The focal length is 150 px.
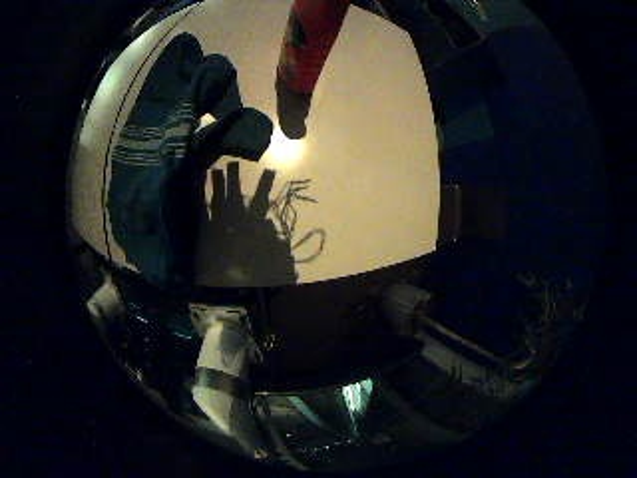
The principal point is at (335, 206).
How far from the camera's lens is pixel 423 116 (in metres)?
0.347

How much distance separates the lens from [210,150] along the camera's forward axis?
0.513 feet

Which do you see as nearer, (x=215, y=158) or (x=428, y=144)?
(x=215, y=158)

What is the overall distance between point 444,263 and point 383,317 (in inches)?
31.12

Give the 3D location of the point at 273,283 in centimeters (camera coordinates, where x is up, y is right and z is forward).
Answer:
(-13.4, -10.3, 20.0)

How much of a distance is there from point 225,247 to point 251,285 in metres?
0.070

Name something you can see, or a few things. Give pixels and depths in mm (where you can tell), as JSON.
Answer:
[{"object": "spray bottle", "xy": [305, 54]}, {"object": "white bench", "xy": [369, 148], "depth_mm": 271}]

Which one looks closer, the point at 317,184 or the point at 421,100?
the point at 317,184

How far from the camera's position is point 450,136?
1.090 meters

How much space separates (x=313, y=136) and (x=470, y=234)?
4.487 ft

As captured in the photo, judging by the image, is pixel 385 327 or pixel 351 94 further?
pixel 385 327

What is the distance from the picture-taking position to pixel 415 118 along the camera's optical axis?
13.04 inches

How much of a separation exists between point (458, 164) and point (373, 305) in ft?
4.959

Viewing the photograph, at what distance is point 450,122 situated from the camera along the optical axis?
3.500 ft

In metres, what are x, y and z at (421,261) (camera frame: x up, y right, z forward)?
(-0.748, 0.951, 1.522)

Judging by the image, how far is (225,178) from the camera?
0.179 meters

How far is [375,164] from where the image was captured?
27.6cm

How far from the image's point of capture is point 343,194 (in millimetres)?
249
